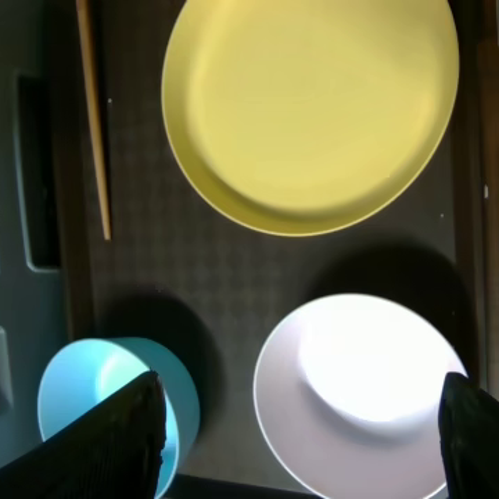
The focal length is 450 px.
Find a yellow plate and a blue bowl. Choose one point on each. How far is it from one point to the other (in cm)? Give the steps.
Yellow plate: at (311, 82), depth ≈ 28.1 cm
Blue bowl: at (93, 368), depth ≈ 34.0 cm
Offset in the image plane ≈ 25.4 cm
Depth offset = 34.0 - 28.1 = 5.9 cm
Distance = √(offset in the image plane² + depth offset²) = √(25.4² + 5.9²) = 26.1 cm
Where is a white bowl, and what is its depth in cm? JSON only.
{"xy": [358, 359], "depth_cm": 28.3}
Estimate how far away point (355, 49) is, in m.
0.270
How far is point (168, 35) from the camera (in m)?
0.315
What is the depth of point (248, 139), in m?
0.298
